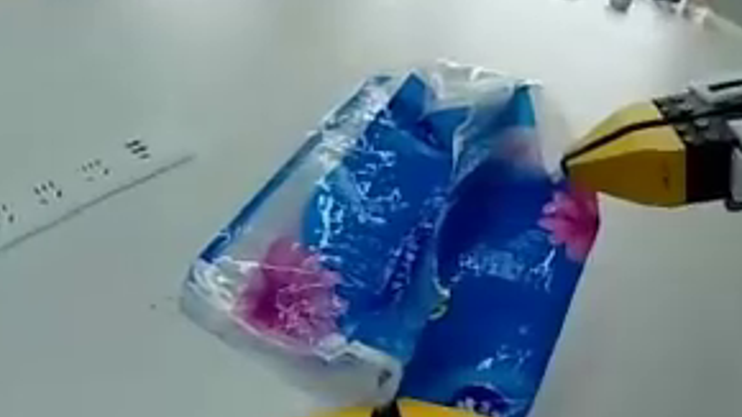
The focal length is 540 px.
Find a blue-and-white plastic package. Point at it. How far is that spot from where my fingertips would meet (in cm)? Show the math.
Where the fingertips would meet: at (375, 373), depth: about 12.4 cm
Blue-and-white plastic package: at (408, 259), depth: about 14.9 cm
Ahead = object depth - fingertip depth = 14.9 - 12.4 = 2.5 cm
Right of the fingertips: about 0.9 cm
Down from the fingertips: about -2.4 cm
Total distance = sqrt(ahead^2 + right^2 + down^2) = sqrt(2.5^2 + 0.9^2 + (-2.4)^2) = 3.6 cm
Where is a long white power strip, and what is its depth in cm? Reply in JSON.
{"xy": [90, 182], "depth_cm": 35.5}
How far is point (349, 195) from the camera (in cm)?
16.2
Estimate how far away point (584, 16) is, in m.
0.950
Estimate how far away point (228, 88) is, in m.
0.496
